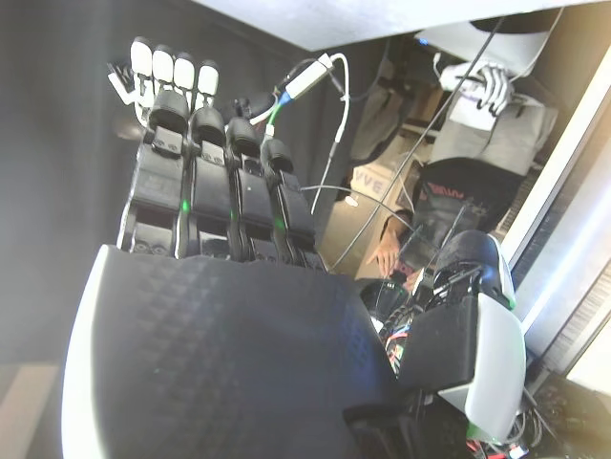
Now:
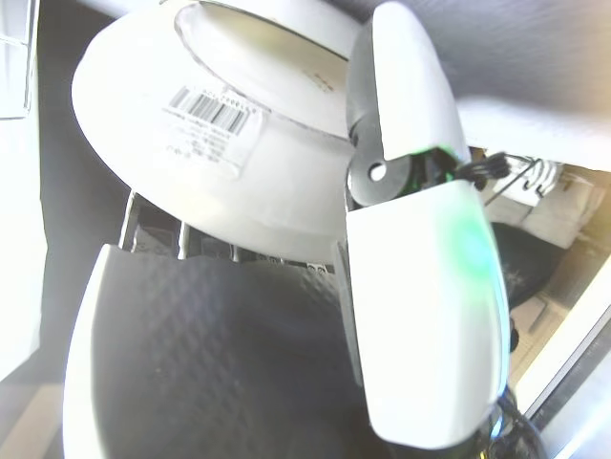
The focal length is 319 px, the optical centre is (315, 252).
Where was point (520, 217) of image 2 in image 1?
[480, 149]
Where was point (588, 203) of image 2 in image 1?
[542, 126]
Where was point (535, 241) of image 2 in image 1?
[495, 171]
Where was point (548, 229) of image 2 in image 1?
[507, 158]
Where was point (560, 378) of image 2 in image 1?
[522, 256]
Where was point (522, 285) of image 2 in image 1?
[486, 215]
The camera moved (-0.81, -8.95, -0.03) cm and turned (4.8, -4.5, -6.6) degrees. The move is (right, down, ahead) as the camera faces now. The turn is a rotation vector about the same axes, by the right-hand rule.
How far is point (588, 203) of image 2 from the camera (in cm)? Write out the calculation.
In image 1: (542, 126)
Lens distortion: too large to triangulate
Depth ≈ 111.5 cm
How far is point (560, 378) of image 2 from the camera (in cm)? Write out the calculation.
In image 1: (522, 256)
Lens distortion: too large to triangulate
Depth ≈ 40.3 cm
